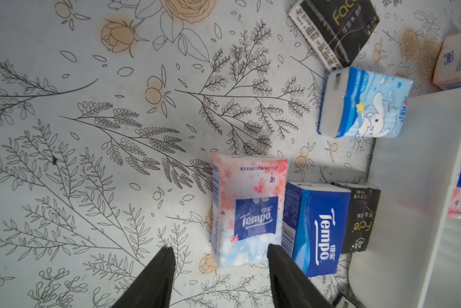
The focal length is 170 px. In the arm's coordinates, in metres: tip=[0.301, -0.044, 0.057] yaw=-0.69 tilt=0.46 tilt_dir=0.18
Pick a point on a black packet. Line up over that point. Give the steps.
Black packet: pixel (337, 25)
Going straight down, the gripper lands at: (199, 214)
Gap right in the picture ≈ 0.102 m
Gap up in the picture ≈ 0.136 m
Picture right, in the arm's axes = (cos(yaw), sin(yaw)) = (cos(-0.69), sin(-0.69)) = (0.771, -0.637)
Picture up, in the arm's axes = (-sin(yaw), cos(yaw)) = (0.637, 0.771)
Move = gap right × picture right + gap up × picture up = 0.102 × (0.771, -0.637) + 0.136 × (0.637, 0.771) = (0.165, 0.040) m
Goal = tip + move = (0.301, -0.044) + (0.165, 0.040) = (0.466, -0.004) m
Distance to move = √(0.165² + 0.040²) = 0.170 m
Lined up before moving (within 0.02 m)? 0.170 ≥ 0.02, so no
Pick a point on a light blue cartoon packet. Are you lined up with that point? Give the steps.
Light blue cartoon packet: pixel (364, 102)
Going straight down, the gripper lands at: (199, 214)
Gap right in the picture ≈ 0.133 m
Gap up in the picture ≈ 0.084 m
Picture right, in the arm's axes = (cos(yaw), sin(yaw)) = (cos(-0.69), sin(-0.69)) = (0.771, -0.637)
Picture up, in the arm's axes = (-sin(yaw), cos(yaw)) = (0.637, 0.771)
Move = gap right × picture right + gap up × picture up = 0.133 × (0.771, -0.637) + 0.084 × (0.637, 0.771) = (0.156, -0.020) m
Goal = tip + move = (0.301, -0.044) + (0.156, -0.020) = (0.457, -0.064) m
Distance to move = √(0.156² + (-0.020)²) = 0.157 m
Lined up (within 0.02 m)? 0.157 ≥ 0.02, so no
